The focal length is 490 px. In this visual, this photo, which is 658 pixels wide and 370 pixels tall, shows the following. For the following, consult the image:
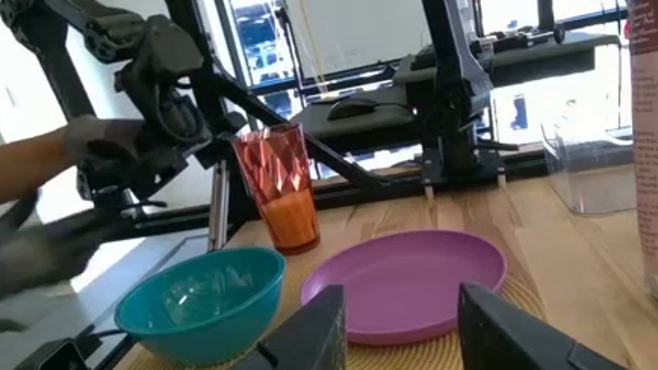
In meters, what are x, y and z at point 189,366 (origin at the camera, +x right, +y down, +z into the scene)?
(-0.126, 0.165, 0.442)

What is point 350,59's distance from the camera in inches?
130.90

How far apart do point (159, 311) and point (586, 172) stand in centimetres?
49.1

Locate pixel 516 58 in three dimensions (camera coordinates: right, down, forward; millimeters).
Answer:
(383, -258, 1001)

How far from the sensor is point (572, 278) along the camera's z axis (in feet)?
1.441

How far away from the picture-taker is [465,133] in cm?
71.0

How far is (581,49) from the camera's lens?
0.975 meters

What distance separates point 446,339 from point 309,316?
1.078ft

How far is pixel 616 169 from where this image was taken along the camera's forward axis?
0.552 metres

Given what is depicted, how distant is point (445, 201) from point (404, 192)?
0.078 metres

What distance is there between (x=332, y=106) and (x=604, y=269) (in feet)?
2.932

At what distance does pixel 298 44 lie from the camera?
3.419 metres

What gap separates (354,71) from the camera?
334.4 cm

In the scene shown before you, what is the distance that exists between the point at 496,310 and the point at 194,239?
753 mm

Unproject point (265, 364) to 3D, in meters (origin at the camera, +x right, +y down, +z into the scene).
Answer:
(-0.009, 0.025, 0.068)

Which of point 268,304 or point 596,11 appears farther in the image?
point 596,11

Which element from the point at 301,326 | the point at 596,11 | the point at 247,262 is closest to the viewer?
the point at 301,326

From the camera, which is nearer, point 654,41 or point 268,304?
point 654,41

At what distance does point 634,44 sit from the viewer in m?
0.317

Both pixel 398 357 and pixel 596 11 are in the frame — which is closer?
pixel 398 357

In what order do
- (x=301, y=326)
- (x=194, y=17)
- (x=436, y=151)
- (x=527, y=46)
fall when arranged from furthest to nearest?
(x=527, y=46) → (x=436, y=151) → (x=194, y=17) → (x=301, y=326)

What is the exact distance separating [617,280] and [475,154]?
0.341m

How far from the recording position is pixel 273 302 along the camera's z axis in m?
0.427
